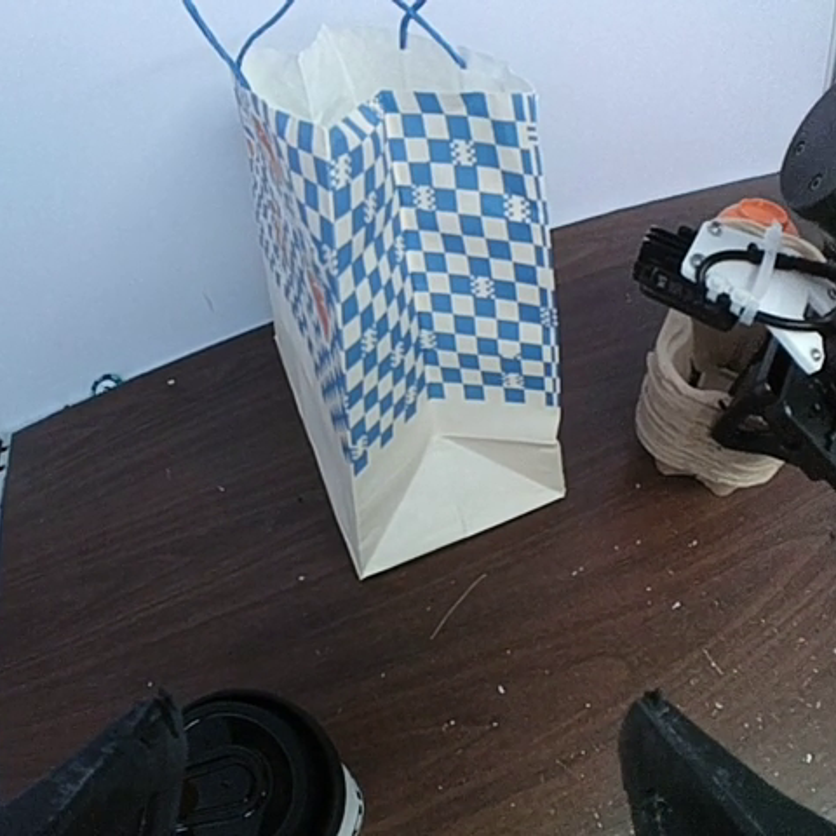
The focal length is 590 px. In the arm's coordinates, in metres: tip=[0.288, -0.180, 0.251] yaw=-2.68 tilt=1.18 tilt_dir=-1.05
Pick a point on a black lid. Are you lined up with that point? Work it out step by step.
Black lid: pixel (265, 775)
Where the gripper would land if it went straight down: (469, 825)
Gap right in the picture ≈ -0.072 m
Gap up in the picture ≈ 0.010 m
Picture right, in the arm's axes = (cos(yaw), sin(yaw)) = (cos(-2.68), sin(-2.68)) = (-0.895, -0.445)
Picture up, in the arm's axes = (-sin(yaw), cos(yaw)) = (0.445, -0.895)
Move = gap right × picture right + gap up × picture up = -0.072 × (-0.895, -0.445) + 0.010 × (0.445, -0.895) = (0.069, 0.023) m
Target = tip + move = (0.288, -0.180) + (0.069, 0.023) = (0.357, -0.157) m
Distance to move = √(0.069² + 0.023²) = 0.073 m
Lined up (within 0.02 m)? 0.073 ≥ 0.02, so no
